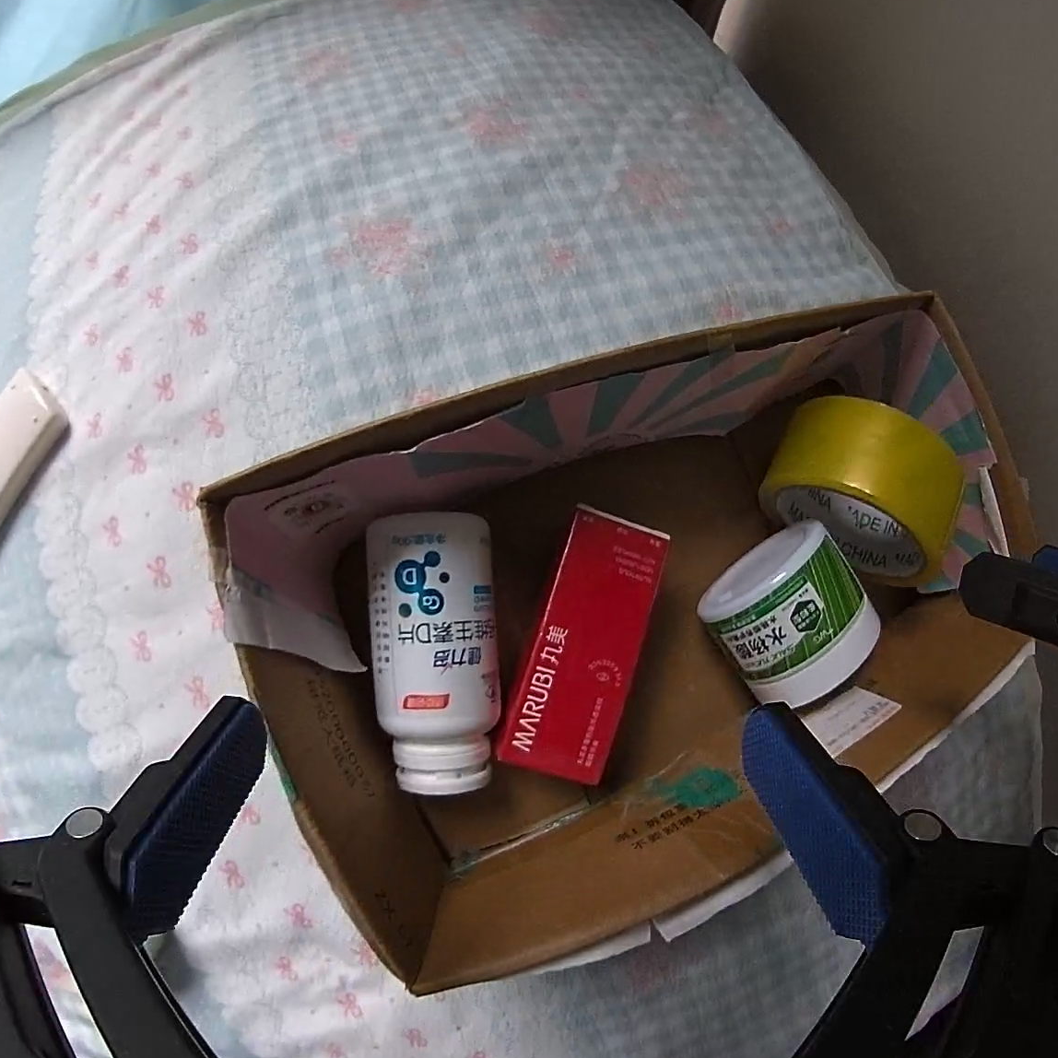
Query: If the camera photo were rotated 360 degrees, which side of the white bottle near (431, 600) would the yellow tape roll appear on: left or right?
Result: Right
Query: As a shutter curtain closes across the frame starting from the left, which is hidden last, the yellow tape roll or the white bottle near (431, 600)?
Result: The yellow tape roll
